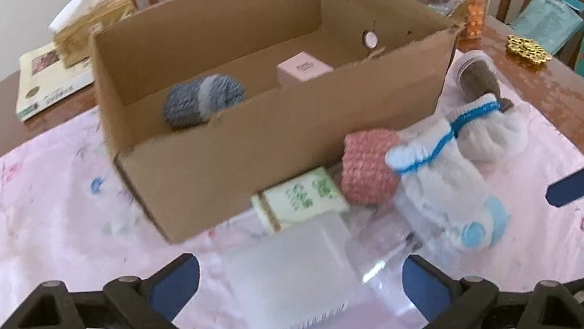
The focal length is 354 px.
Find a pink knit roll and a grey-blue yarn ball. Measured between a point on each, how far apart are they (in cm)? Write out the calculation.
Pink knit roll: pixel (369, 167), depth: about 26.5 cm
Grey-blue yarn ball: pixel (203, 99), depth: about 31.7 cm
Gap in the image plane: about 15.8 cm
Depth gap = 31.7 - 26.5 = 5.2 cm
Total distance = sqrt(gap in the image plane^2 + depth gap^2) = sqrt(15.8^2 + 5.2^2) = 16.6 cm
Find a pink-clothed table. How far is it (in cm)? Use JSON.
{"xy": [44, 198], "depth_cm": 29.6}
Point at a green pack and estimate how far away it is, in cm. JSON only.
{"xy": [305, 198], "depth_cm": 26.5}
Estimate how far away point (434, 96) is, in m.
0.33
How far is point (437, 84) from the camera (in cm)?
31.0
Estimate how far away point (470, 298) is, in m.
0.08
